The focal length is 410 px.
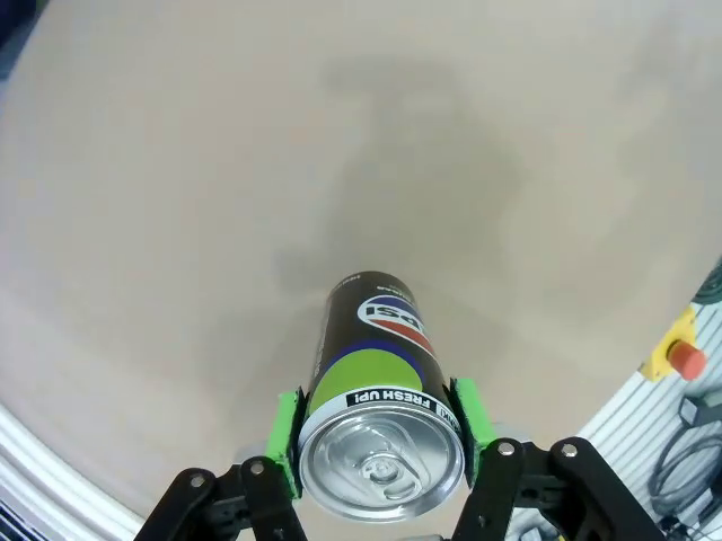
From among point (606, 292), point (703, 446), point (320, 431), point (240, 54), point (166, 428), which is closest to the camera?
point (320, 431)

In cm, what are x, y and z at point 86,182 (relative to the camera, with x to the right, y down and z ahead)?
(-21.4, -8.4, 25.0)

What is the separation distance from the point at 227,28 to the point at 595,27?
25.6cm

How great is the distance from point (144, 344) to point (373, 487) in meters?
0.248

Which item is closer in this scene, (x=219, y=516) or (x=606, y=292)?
(x=219, y=516)

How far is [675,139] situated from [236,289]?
0.352 m

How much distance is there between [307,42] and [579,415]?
0.357 meters

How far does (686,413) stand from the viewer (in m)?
0.458

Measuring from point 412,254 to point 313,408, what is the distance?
0.538ft

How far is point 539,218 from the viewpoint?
26.0 centimetres

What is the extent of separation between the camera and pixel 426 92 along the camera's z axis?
9.29 inches

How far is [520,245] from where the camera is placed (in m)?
0.266

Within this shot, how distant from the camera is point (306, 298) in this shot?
0.912ft

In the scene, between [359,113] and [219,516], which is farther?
[359,113]

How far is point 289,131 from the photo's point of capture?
0.243 metres

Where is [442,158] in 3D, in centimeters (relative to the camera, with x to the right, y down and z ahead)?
(4.7, -8.6, 24.9)

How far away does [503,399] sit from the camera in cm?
30.4

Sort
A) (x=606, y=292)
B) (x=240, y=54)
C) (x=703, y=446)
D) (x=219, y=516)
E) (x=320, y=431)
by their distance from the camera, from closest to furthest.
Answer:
(x=219, y=516), (x=320, y=431), (x=240, y=54), (x=606, y=292), (x=703, y=446)

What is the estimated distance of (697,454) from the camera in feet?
1.675

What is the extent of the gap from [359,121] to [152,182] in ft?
0.489

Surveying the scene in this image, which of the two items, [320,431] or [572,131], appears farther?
[572,131]

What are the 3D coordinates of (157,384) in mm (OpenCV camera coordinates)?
(-176, 77, 302)

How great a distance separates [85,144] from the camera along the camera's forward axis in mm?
241
